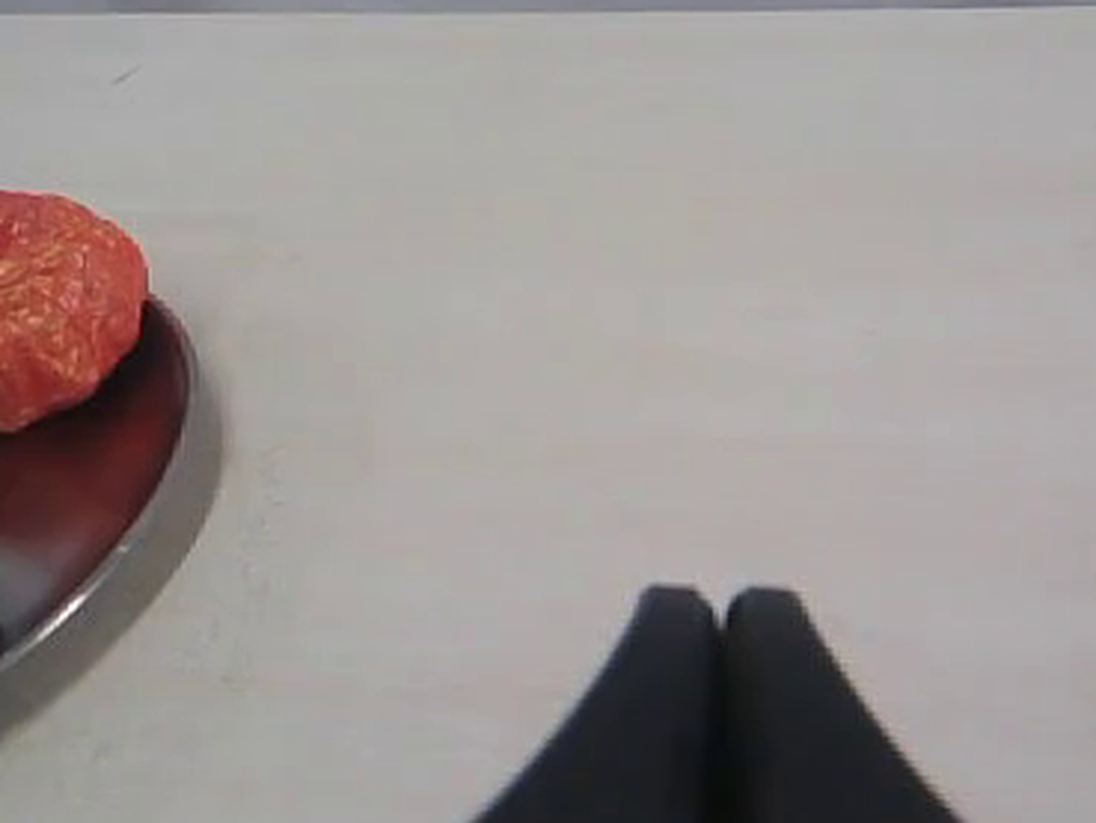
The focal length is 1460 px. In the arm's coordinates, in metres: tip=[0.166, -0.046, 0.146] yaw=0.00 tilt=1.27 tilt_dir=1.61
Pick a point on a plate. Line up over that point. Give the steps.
Plate: pixel (99, 548)
Going straight down, the gripper lands: below the picture
Error right in the picture ≈ -0.173 m
Error up in the picture ≈ 0.194 m
Picture right, in the arm's axes = (cos(yaw), sin(yaw)) = (cos(0.00), sin(0.00)) = (1.000, 0.000)
Picture up, in the arm's axes = (-sin(yaw), cos(yaw)) = (0.000, 1.000)
Move = error right × picture right + error up × picture up = -0.173 × (1.000, 0.000) + 0.194 × (0.000, 1.000) = (-0.173, 0.194) m
Target = tip + move = (0.166, -0.046) + (-0.173, 0.194) = (-0.007, 0.148) m
Distance to move = √((-0.173)² + 0.194²) = 0.260 m
Lined up before moving (within 0.02 m)? 0.260 ≥ 0.02, so no
